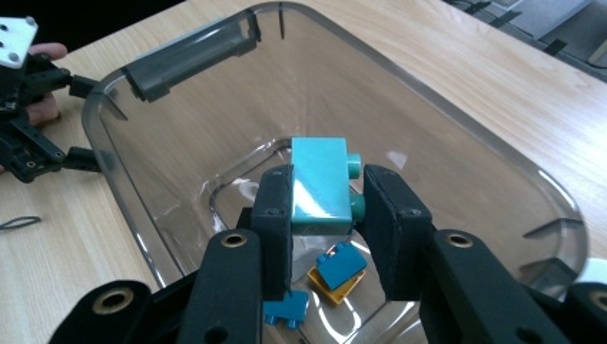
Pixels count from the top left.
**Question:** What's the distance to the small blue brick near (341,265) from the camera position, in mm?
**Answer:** Approx. 220 millimeters.

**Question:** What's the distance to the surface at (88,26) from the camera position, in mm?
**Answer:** Approx. 579 millimeters.

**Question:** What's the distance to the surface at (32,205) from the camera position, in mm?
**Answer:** Approx. 292 millimeters.

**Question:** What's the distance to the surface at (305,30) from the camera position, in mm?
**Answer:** Approx. 223 millimeters.

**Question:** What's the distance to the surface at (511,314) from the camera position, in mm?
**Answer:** Approx. 49 millimeters.

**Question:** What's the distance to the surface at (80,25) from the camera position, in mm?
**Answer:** Approx. 571 millimeters.

